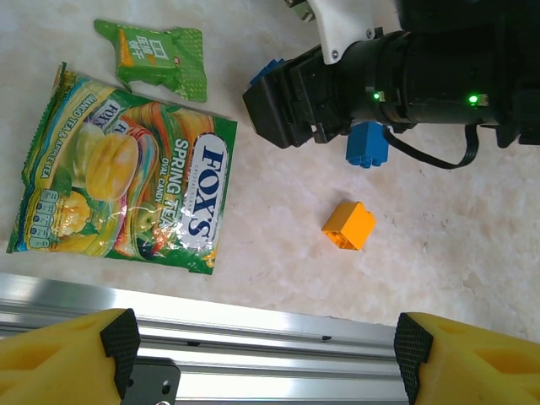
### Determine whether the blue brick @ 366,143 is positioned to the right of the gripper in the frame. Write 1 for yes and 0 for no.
1

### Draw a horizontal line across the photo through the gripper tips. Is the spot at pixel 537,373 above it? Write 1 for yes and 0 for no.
0

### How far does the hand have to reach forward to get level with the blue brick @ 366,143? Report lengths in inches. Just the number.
10.7

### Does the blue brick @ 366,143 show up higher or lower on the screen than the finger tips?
higher

